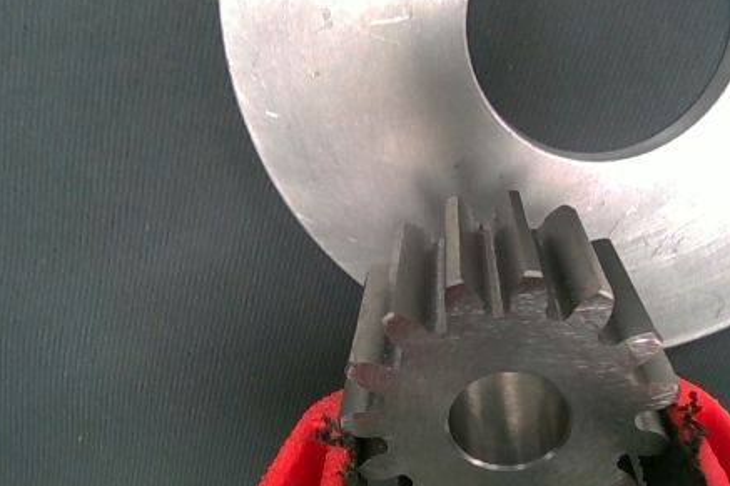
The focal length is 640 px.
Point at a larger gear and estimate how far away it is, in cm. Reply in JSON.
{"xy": [468, 416], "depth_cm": 8.5}
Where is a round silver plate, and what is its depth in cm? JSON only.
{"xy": [725, 211], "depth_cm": 12.4}
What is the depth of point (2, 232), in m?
0.133
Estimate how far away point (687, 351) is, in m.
0.144
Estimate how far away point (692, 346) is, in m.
0.143
